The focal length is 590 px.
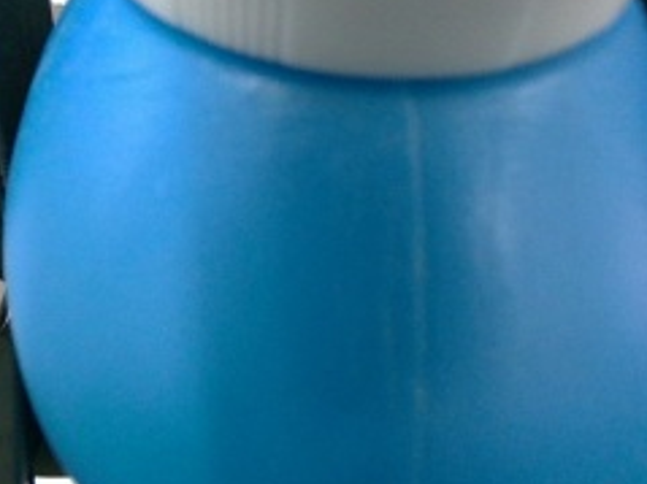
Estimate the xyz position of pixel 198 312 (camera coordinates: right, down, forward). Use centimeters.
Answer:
(-1.2, 0.7, 5.6)

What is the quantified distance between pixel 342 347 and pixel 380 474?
0.049 ft

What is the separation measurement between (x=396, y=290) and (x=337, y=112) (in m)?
0.017

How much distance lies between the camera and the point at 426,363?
59mm

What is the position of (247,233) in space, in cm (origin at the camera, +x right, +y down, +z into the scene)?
(-0.7, -0.1, 5.4)

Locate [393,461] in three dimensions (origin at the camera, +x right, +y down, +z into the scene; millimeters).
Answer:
(7, 22, 62)

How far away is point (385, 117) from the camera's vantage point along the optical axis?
0.052 m

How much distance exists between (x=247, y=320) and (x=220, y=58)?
0.080 feet

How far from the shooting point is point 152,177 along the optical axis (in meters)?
0.053

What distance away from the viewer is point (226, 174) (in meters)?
0.052

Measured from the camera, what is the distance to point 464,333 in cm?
5.9

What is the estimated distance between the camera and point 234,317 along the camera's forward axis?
0.184ft

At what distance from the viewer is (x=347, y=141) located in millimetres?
52

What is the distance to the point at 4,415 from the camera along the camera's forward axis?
7.0cm

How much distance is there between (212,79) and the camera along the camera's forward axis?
51mm
